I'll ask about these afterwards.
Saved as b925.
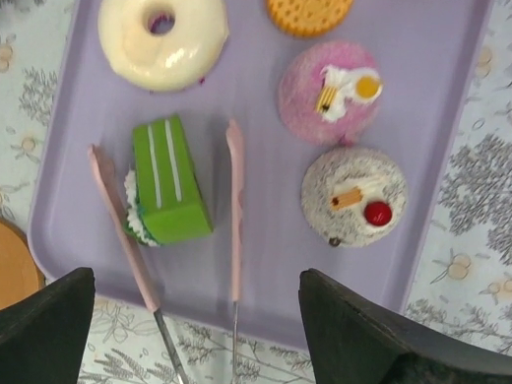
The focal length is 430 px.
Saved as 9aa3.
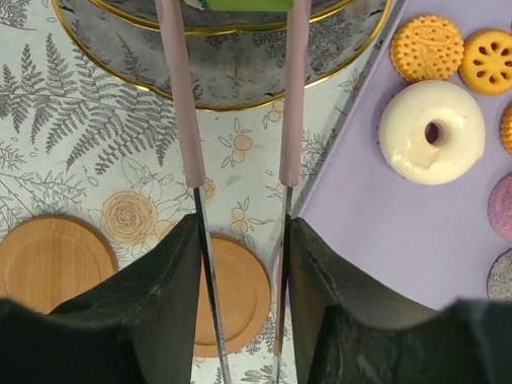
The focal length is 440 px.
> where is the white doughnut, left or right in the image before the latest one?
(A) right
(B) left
(B) left
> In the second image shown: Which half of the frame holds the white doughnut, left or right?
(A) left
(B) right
(B) right
